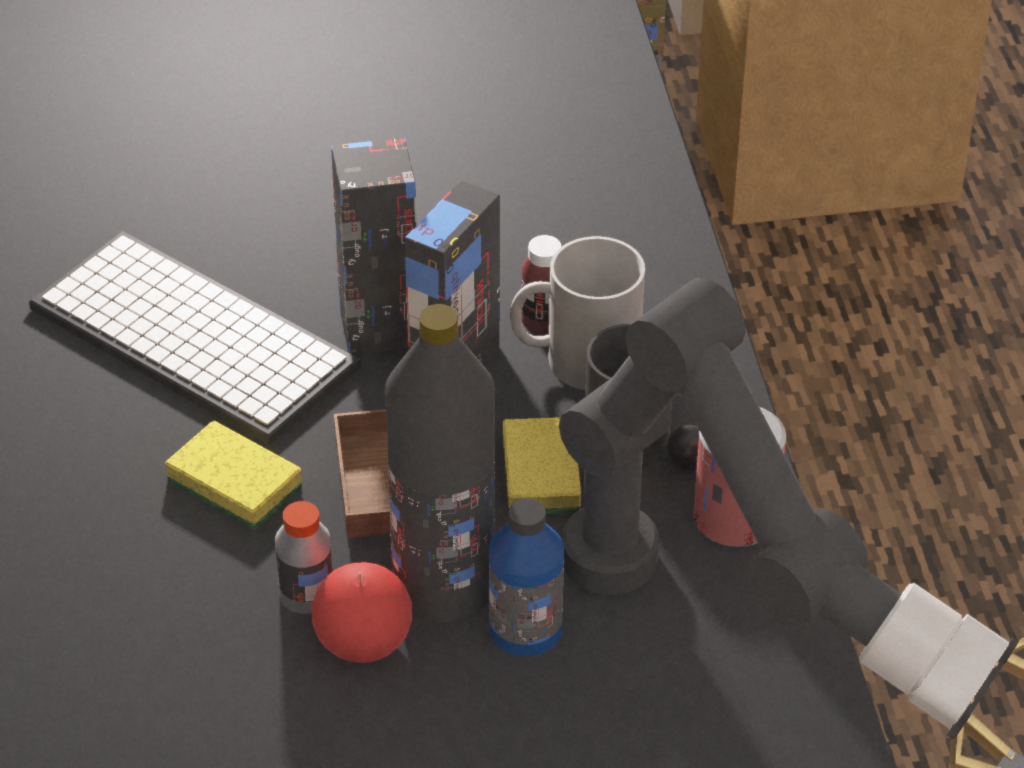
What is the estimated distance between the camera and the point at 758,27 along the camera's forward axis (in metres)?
3.62

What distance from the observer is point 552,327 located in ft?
8.15

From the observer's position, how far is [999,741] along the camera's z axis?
2007 millimetres

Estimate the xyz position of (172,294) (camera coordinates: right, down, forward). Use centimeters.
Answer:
(-32.3, -8.5, 256.9)

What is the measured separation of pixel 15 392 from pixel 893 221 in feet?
5.64

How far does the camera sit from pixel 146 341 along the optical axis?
252.2cm

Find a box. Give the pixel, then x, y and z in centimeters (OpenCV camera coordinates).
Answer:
[373, 241], at (-12.5, -12.9, 244.1)

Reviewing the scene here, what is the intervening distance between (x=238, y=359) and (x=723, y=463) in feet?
2.01

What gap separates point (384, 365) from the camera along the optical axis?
252.4 cm

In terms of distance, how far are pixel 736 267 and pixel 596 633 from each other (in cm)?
157.5

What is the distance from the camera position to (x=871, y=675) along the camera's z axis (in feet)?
10.70

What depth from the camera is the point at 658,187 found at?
271.3cm

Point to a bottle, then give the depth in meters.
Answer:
(526,582), 2.205 meters

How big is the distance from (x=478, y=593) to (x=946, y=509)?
1311mm

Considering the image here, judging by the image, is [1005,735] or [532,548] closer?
[532,548]

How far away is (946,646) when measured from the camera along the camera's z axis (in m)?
2.02

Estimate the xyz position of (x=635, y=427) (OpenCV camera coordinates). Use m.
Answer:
(0.100, 0.035, 2.183)

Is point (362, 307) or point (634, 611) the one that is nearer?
point (634, 611)

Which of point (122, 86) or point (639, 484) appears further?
point (122, 86)
